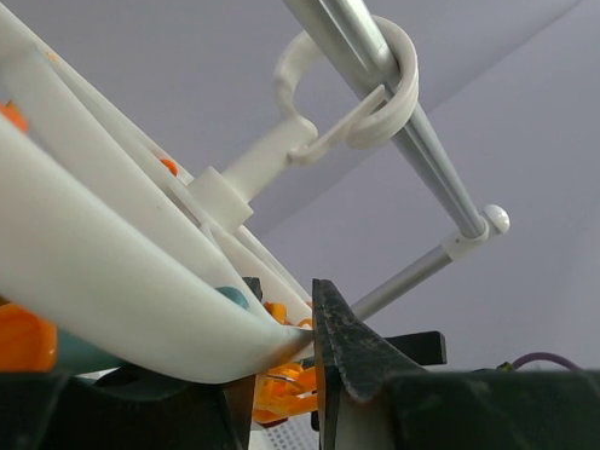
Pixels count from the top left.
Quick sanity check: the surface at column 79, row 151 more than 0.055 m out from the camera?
Yep.
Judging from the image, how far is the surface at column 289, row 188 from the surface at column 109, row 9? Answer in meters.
0.506 m.
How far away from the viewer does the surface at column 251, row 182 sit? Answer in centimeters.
17.4 cm.
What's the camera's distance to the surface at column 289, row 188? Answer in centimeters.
88.2 cm.
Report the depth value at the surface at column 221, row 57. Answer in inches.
20.3 in.
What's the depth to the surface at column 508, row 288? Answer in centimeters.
80.6 cm.
